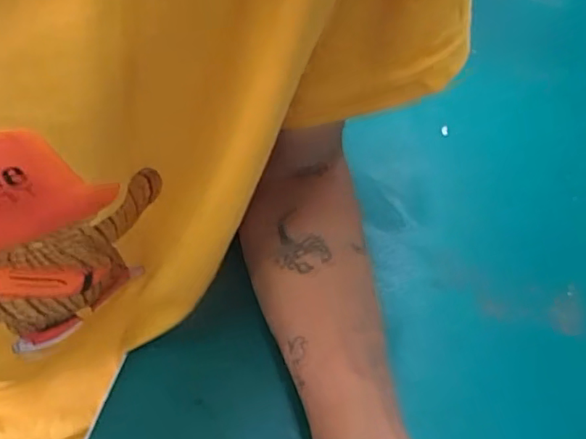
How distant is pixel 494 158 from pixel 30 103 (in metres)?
0.434

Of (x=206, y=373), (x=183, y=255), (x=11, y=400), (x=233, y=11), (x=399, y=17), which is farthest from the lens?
(x=11, y=400)

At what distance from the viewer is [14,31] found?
190mm

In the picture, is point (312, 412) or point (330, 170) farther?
point (330, 170)

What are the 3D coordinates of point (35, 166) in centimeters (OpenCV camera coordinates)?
(-9.6, -1.9, 22.1)

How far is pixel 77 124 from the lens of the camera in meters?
0.213

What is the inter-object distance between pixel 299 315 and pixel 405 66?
14.4 centimetres

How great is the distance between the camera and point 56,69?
19.7 centimetres

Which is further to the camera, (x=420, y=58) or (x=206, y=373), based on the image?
(x=206, y=373)

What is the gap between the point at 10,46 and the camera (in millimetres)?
192

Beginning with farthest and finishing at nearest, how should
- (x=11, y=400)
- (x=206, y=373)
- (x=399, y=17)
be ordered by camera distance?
(x=11, y=400) → (x=206, y=373) → (x=399, y=17)

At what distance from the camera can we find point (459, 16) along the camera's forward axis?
0.276 m

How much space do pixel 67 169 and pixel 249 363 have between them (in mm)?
171

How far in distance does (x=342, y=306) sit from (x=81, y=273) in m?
0.136

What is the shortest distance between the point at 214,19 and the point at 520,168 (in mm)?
378

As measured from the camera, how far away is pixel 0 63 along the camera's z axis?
0.637ft

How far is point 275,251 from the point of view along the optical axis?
336 millimetres

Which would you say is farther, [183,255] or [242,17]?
[183,255]

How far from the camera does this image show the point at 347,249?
0.326 m

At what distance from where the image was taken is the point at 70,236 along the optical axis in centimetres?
26.4

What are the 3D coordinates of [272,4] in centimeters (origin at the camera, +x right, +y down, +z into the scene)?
(-0.7, -8.0, 21.8)

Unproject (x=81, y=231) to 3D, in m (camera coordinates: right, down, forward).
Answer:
(-0.096, 0.007, 0.265)

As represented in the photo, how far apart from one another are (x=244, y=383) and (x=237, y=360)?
0.051 ft
